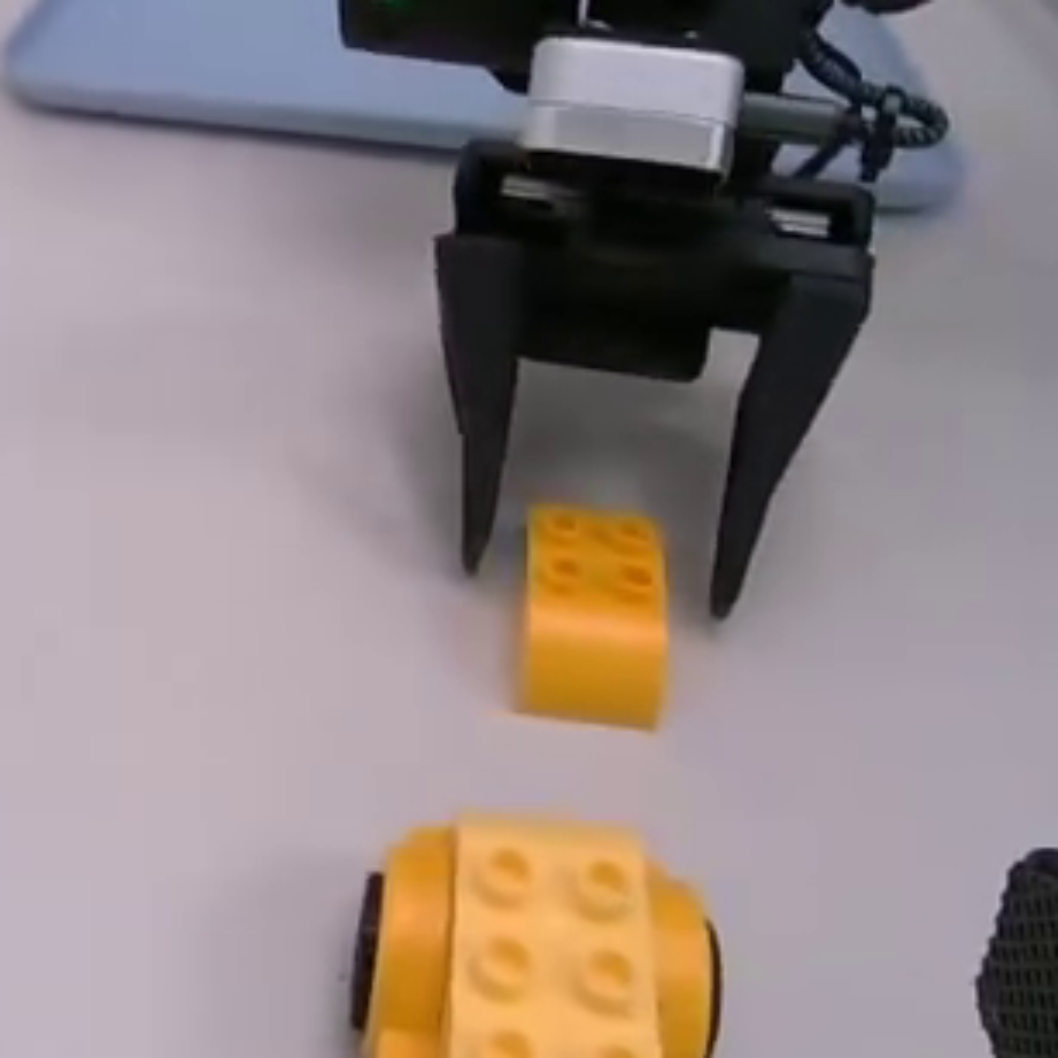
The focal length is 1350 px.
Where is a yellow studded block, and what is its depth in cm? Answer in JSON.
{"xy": [597, 597], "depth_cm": 30.0}
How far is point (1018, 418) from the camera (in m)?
0.41
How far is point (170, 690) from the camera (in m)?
0.30
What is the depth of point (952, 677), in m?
0.32
